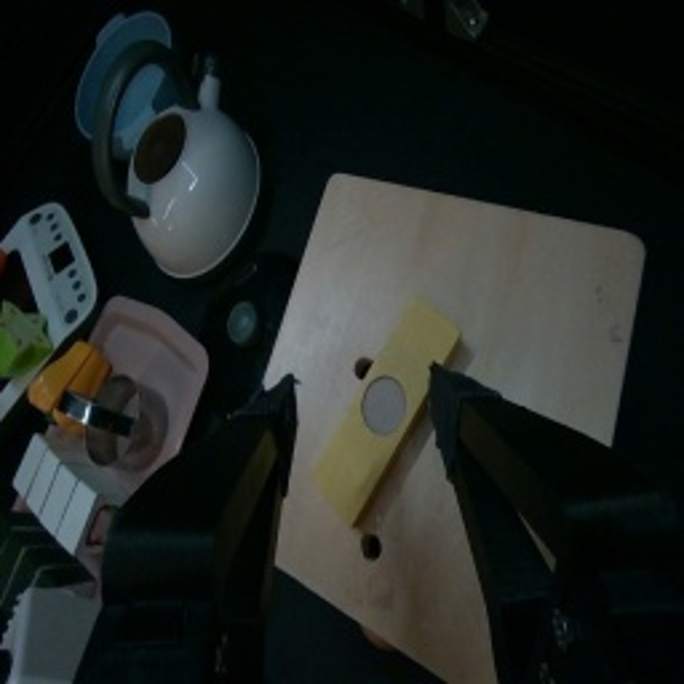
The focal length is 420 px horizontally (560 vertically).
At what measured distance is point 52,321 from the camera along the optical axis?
1.203 feet

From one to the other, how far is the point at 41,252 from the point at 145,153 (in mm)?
161

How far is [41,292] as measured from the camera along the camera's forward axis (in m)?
0.380

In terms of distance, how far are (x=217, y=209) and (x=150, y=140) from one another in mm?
70

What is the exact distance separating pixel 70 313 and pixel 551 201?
0.399 m

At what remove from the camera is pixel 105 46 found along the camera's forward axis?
43.4 centimetres

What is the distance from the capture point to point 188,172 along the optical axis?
311 millimetres

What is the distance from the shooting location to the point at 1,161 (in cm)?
50.8

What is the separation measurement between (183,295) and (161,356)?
0.144 feet

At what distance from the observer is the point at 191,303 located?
1.175 feet

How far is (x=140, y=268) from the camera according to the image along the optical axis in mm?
392

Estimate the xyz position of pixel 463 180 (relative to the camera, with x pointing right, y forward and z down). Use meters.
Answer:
(0.086, 0.301, -0.086)

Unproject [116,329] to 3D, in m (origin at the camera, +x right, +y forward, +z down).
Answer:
(-0.207, 0.379, -0.007)

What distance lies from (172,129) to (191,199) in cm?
5.0

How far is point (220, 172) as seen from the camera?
0.318 meters

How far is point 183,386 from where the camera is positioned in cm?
33.6

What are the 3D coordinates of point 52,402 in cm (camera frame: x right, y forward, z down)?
(-23.0, 32.8, 3.7)
